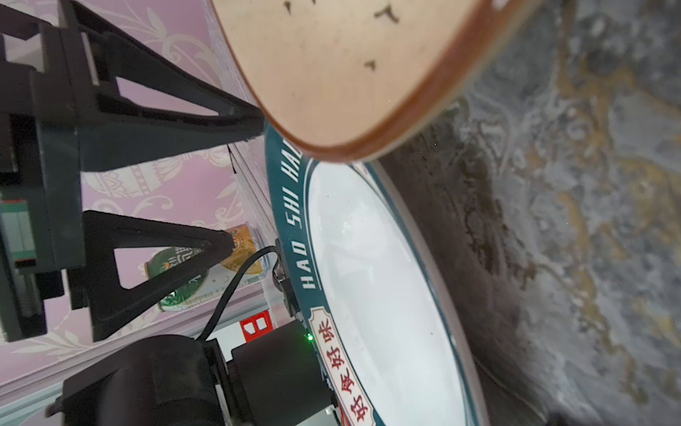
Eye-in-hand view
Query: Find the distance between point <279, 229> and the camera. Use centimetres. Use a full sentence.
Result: The scene depth at point <279, 229> is 23.4 centimeters.
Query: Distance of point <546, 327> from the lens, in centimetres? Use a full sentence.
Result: The depth of point <546, 327> is 7.8 centimeters.
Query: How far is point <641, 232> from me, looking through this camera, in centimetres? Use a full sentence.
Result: Point <641, 232> is at a depth of 5.3 centimeters.
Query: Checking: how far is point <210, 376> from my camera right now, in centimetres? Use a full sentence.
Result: The z-distance from the camera to point <210, 376> is 24.9 centimeters.
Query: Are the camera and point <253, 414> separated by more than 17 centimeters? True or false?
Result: true
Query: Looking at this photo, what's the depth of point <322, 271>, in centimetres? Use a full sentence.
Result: The photo places point <322, 271> at a depth of 21.9 centimeters.
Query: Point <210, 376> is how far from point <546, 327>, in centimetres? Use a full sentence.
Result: The distance from point <546, 327> to point <210, 376> is 22.5 centimeters.
